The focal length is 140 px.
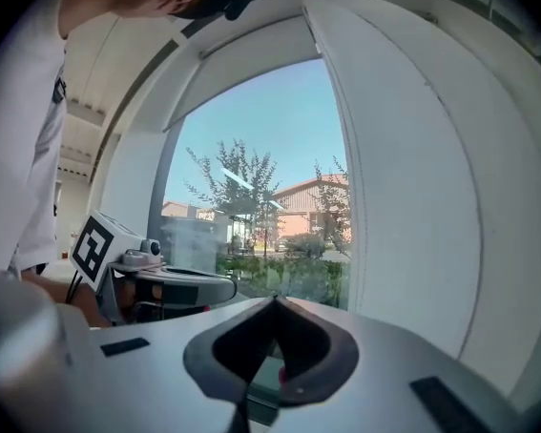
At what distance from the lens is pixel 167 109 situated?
60.8 cm

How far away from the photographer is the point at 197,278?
134mm

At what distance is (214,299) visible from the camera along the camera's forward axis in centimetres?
13.6

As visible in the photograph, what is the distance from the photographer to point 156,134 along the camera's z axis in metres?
0.578

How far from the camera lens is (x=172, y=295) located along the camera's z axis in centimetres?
11.9

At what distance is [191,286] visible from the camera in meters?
0.127

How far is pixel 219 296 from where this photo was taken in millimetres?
139

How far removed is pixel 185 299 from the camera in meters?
0.124

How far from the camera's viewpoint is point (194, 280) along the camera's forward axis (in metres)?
0.130
